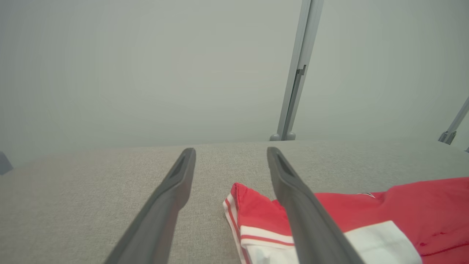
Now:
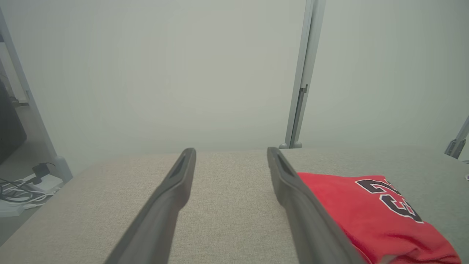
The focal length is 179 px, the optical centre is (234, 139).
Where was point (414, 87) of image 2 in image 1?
[416, 74]
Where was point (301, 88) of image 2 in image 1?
[298, 70]
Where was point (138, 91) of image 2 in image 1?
[94, 65]
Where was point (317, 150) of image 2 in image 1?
[322, 142]
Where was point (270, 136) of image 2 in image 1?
[261, 125]
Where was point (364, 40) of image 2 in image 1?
[371, 16]
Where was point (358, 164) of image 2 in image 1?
[376, 161]
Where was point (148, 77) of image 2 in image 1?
[108, 47]
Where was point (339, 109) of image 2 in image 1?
[338, 95]
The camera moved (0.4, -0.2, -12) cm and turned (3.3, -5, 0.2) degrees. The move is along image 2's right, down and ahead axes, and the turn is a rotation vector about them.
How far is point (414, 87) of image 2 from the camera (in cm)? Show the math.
Same point in image 1: (416, 74)
Lens distortion: too large to triangulate
Estimated depth ≈ 78.2 cm
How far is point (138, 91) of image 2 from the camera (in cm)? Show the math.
Same point in image 1: (94, 65)
Lens distortion: too large to triangulate
Estimated depth ≈ 66.2 cm
